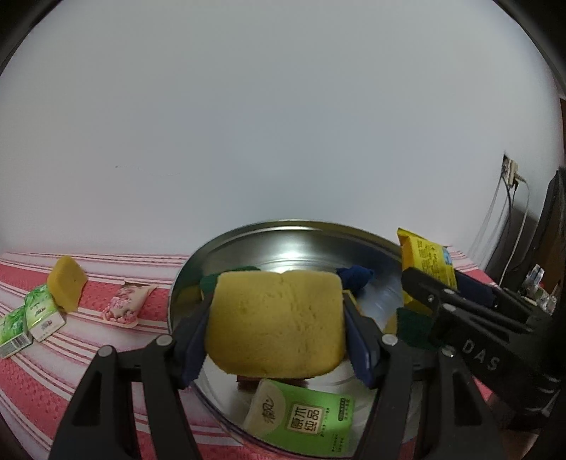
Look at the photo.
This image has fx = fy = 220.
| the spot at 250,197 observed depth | 29 cm |
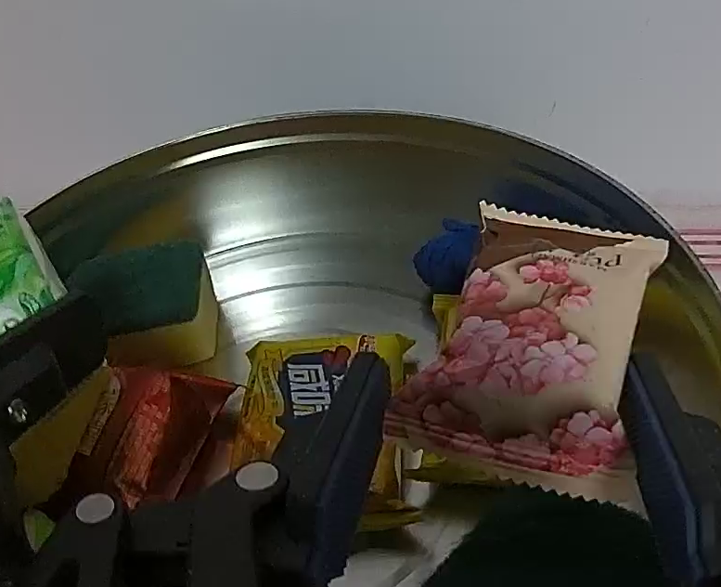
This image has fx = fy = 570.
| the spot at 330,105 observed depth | 26 cm |
